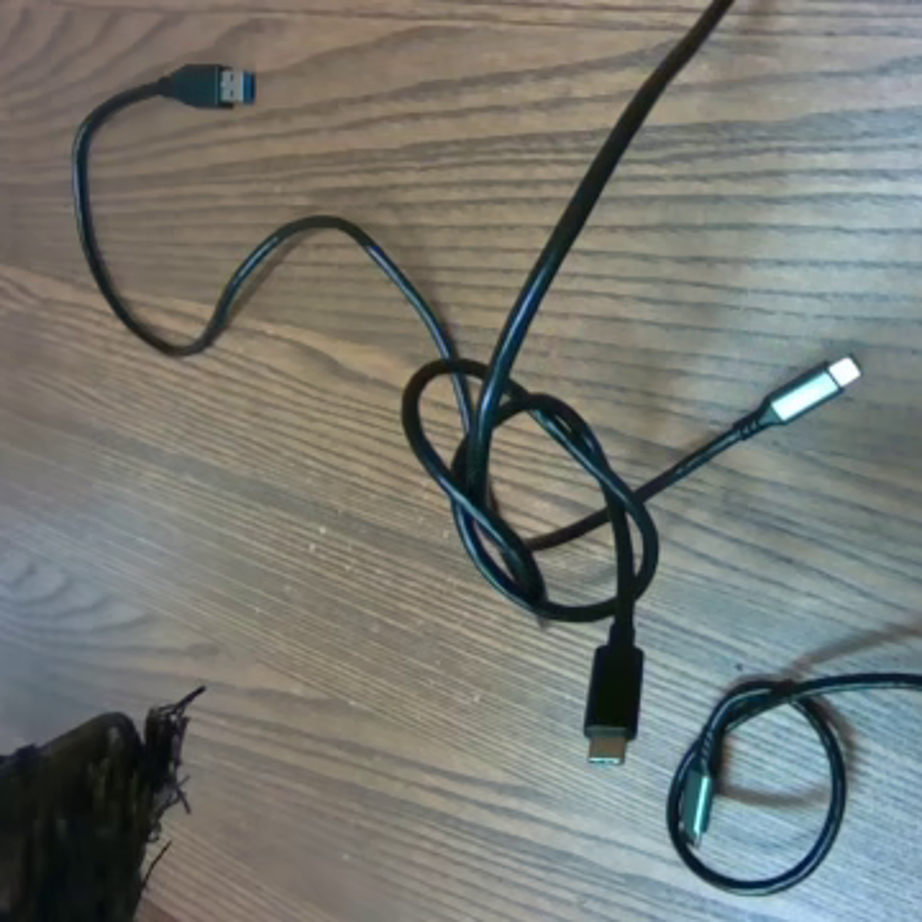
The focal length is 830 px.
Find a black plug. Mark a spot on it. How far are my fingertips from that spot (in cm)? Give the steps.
Where the fingertips would meet: at (575, 761), depth ≈ 9.5 cm
Black plug: at (615, 677), depth ≈ 19.5 cm
Ahead = object depth − fingertip depth = 19.5 − 9.5 = 10.0 cm
Right of the fingertips ≈ 0.9 cm
Down from the fingertips ≈ 1.7 cm
Total distance = √(ahead² + right² + down²) = √(10.0² + 0.9² + 1.7²) = 10.2 cm
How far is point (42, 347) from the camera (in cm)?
42.1
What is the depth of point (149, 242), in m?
0.37
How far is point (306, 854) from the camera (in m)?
0.41
